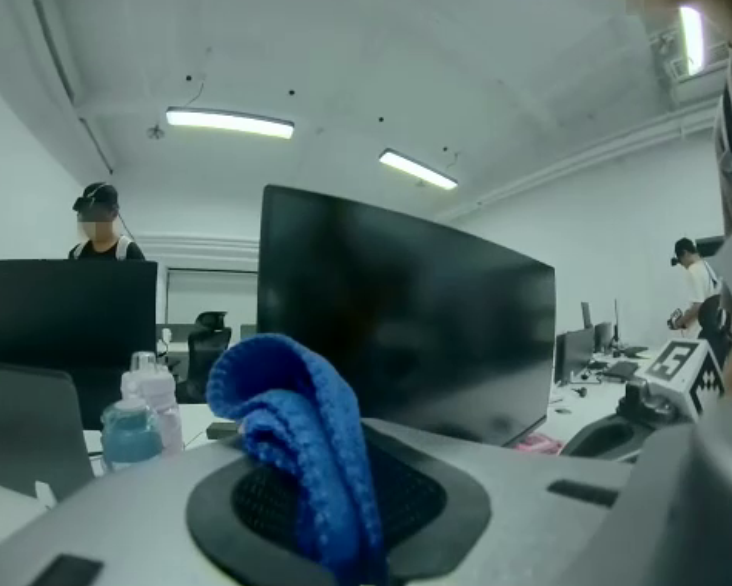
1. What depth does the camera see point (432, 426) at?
Approx. 0.27 meters.
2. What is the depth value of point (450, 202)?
Approx. 4.24 meters.
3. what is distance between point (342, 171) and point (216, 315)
Approx. 2.74 meters.
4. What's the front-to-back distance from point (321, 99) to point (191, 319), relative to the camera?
Approx. 0.59 meters.
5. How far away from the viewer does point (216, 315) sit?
Approx. 1.69 meters.
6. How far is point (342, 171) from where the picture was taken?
Approx. 3.31 meters.
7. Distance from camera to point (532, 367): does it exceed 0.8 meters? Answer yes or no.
No.
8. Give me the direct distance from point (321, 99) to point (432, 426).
Approx. 2.98 meters.
